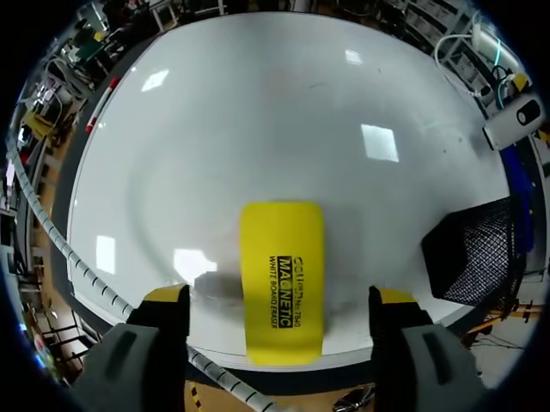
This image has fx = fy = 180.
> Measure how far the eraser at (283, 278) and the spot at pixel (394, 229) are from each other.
About 105 mm
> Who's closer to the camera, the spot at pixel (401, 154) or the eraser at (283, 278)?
The eraser at (283, 278)
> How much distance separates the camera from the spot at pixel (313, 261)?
About 100 mm
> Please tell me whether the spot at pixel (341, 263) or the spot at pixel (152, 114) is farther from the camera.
The spot at pixel (152, 114)
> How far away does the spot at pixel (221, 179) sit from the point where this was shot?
About 137 mm
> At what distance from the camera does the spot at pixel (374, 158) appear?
About 144 mm
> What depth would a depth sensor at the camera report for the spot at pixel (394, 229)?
About 132 mm
